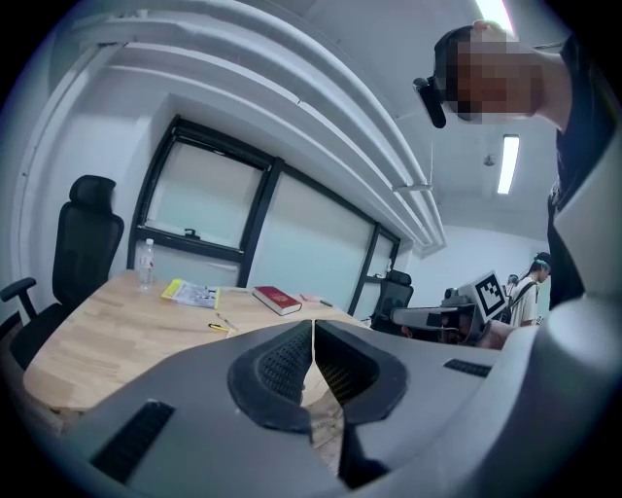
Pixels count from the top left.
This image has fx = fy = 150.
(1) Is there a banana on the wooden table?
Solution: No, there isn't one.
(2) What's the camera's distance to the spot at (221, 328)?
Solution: From the viewpoint of this photo, the spot at (221, 328) is 479 millimeters away.
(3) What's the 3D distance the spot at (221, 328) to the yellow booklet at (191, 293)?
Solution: Measured in 3D, the distance from the spot at (221, 328) to the yellow booklet at (191, 293) is 282 millimeters.
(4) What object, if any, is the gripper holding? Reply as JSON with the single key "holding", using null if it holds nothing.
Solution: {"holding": null}
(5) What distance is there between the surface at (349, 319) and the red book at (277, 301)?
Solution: The 3D distance between the surface at (349, 319) and the red book at (277, 301) comes to 501 millimeters.
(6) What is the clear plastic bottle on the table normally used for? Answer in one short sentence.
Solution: It is used for holding water or another drink.
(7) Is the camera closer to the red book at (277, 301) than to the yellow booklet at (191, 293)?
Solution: No
